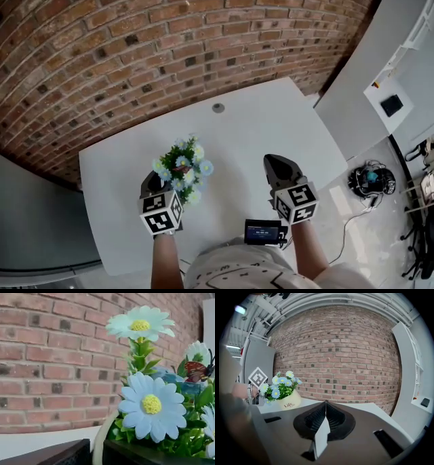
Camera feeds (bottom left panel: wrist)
Which is the more distant of point (157, 304) and point (45, 412)?
Options: point (45, 412) | point (157, 304)
Answer: point (157, 304)
Which is the more distant of point (107, 339) and point (29, 411)?
Options: point (29, 411) | point (107, 339)
Answer: point (107, 339)
Tell me the distance from the viewpoint to point (3, 435).
Options: 278 millimeters | 118 millimeters | 181 millimeters | 77 millimeters
Answer: 278 millimeters
What's the camera depth reading for point (23, 375)?
Options: 324 millimeters | 653 millimeters
Answer: 324 millimeters
What's the z-distance of point (32, 300) from the camera?
Options: 140 millimeters | 32 millimeters | 67 millimeters | 294 millimeters
Answer: 294 millimeters
